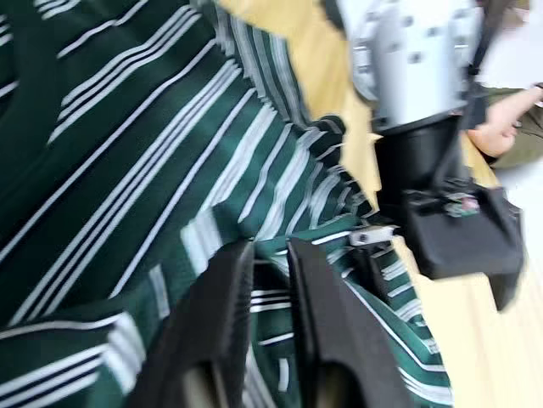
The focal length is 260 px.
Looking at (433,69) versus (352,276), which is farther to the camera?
(352,276)

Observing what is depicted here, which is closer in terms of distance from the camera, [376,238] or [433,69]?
[433,69]

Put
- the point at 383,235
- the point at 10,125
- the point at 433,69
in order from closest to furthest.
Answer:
1. the point at 10,125
2. the point at 433,69
3. the point at 383,235

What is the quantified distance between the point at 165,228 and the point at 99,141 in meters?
0.05

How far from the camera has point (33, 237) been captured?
3.73 inches

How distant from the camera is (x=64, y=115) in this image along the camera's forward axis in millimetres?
114

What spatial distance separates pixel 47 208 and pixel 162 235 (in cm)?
4.4

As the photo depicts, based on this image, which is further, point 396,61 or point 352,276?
point 352,276

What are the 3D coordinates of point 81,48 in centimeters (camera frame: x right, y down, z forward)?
(-9.5, -8.6, 12.8)

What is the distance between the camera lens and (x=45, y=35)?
0.12 m

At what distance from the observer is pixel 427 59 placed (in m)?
0.13

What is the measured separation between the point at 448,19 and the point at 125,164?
171 millimetres

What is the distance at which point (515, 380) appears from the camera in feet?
1.13

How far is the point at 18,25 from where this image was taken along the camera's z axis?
4.36 inches

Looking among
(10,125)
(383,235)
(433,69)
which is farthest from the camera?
(383,235)

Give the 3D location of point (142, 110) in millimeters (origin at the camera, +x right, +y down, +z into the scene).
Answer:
(-68, -59, 138)

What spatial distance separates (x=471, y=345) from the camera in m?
0.29

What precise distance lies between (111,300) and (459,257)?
0.522 ft

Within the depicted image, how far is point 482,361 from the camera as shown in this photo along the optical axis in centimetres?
30.0

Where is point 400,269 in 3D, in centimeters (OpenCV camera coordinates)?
(11.7, 4.4, 23.2)

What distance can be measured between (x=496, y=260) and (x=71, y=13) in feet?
0.81

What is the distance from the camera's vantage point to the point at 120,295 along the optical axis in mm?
106

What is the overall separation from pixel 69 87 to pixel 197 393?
0.462 feet
